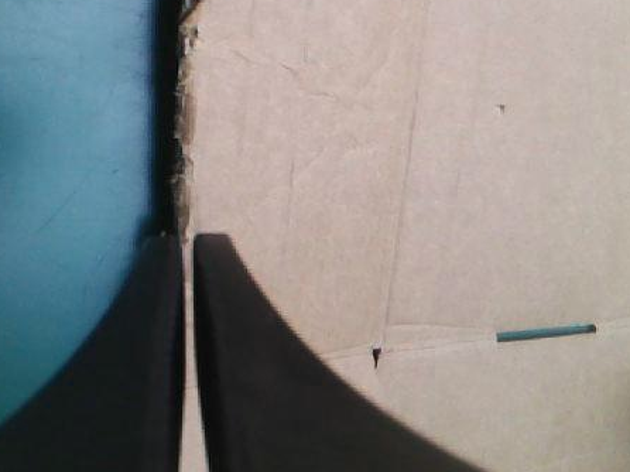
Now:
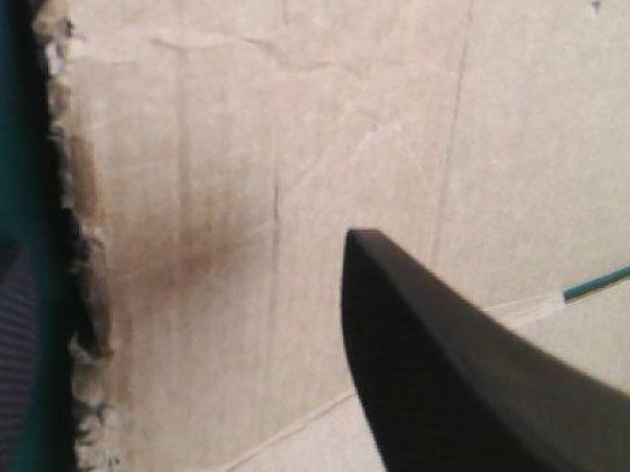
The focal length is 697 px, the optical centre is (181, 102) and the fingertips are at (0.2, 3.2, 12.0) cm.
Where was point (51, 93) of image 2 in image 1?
[181, 66]
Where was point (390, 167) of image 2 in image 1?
[364, 179]
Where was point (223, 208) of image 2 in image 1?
[261, 166]
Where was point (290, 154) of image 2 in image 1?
[302, 145]
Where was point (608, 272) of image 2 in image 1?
[531, 327]
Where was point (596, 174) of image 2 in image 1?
[514, 236]
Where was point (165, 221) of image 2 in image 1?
[228, 162]
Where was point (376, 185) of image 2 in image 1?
[354, 188]
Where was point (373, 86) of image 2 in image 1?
[354, 118]
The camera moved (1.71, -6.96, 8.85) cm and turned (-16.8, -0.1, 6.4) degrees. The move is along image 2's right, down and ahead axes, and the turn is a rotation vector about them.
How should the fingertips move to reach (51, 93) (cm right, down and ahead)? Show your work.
In image 1: (181, 66)
Lens distortion: small
Without the rotation = (181, 66) rotated by (16.8, 0.1, -6.4) degrees = (166, -148)
Parallax in y = -148 - 93 = -241 px
Pixels from centre = -148 - 102 = -250 px
Depth = (focal length · move down - pixels from centre · move ahead) / parallax = (697 · (-6.96) - (-250) · 8.85) / (-241) = (-4851.12 - (-2212.5)) / (-241) = -2638.62 / (-241) = 10.9 cm
Right of the camera = (x - centre x) · depth / focal length = (51 - 181) · 10.9 / 697 = -2.0 cm
Down from the camera = (y - centre y) · depth / focal length = (93 - 102) · 10.9 / 697 = -0.1 cm
From the fingertips = (right, down, depth) - fingertips = (-2.0, -0.1, 10.9) - (0.2, 3.2, 12.0) = (-2.2, -3.3, -1.1) cm
Between the fingers? no
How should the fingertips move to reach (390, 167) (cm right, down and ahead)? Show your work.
In image 1: (364, 179)
Lens distortion: small
Without the rotation = (364, 179) rotated by (16.8, 0.1, -6.4) degrees = (364, -48)
Parallax in y = -48 - 167 = -215 px
Pixels from centre = -48 - 102 = -150 px
Depth = (focal length · move down - pixels from centre · move ahead) / parallax = (697 · (-6.96) - (-150) · 8.85) / (-215) = (-4851.12 - (-1327.5)) / (-215) = -3523.62 / (-215) = 16.4 cm
Right of the camera = (x - centre x) · depth / focal length = (390 - 181) · 16.4 / 697 = 4.9 cm
Down from the camera = (y - centre y) · depth / focal length = (167 - 102) · 16.4 / 697 = 1.5 cm
From the fingertips = (right, down, depth) - fingertips = (4.9, 1.5, 16.4) - (0.2, 3.2, 12.0) = (4.7, -1.7, 4.4) cm
Between the fingers? no
